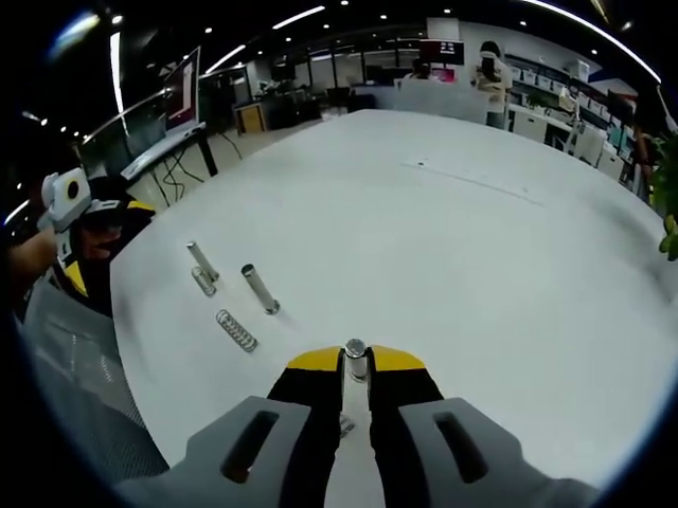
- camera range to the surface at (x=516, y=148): 51 centimeters
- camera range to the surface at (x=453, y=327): 17 centimeters
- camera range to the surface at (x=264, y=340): 18 centimeters
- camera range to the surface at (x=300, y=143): 60 centimeters
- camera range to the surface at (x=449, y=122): 72 centimeters
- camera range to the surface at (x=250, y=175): 47 centimeters
